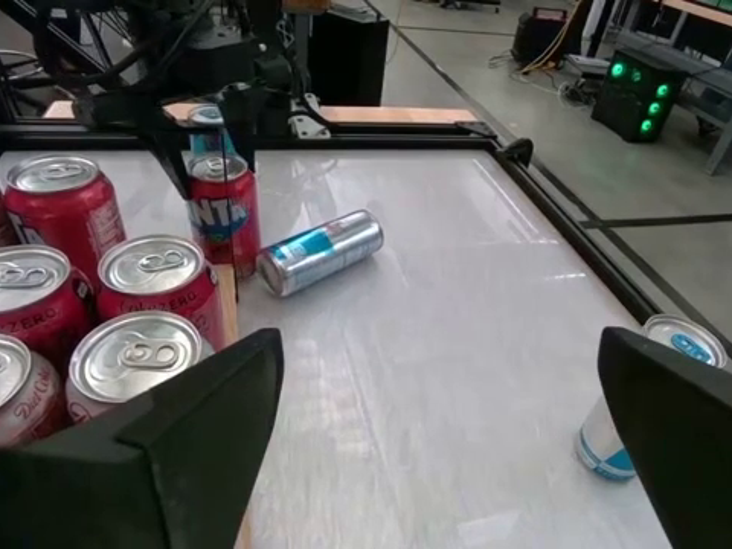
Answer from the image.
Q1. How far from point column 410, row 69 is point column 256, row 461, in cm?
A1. 447.7 cm

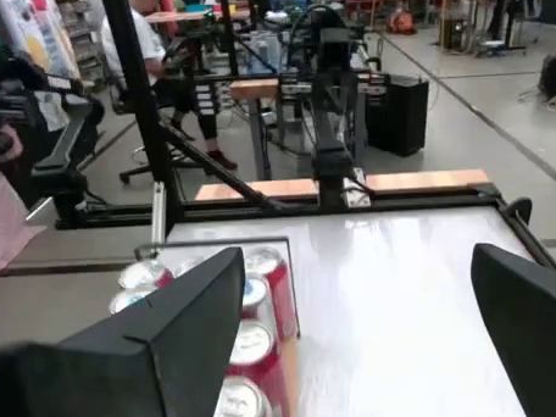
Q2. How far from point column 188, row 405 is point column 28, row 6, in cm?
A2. 383.0 cm

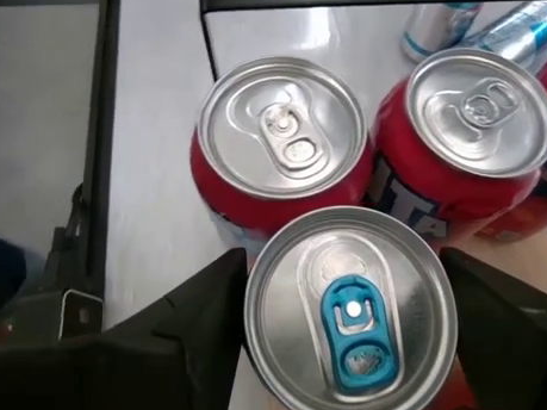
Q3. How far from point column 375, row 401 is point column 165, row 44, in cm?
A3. 34.9 cm

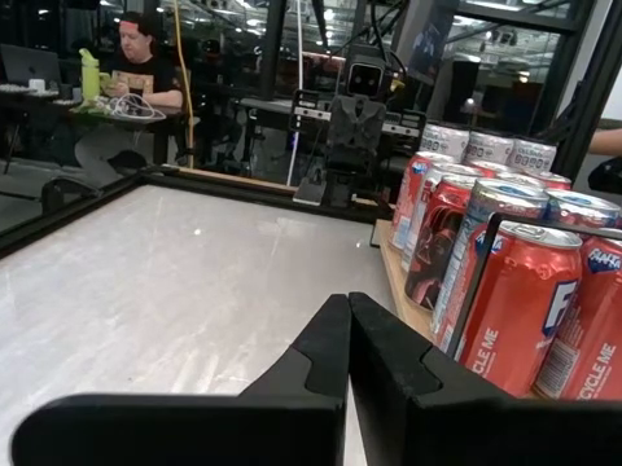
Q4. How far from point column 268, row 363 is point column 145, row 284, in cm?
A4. 17.6 cm

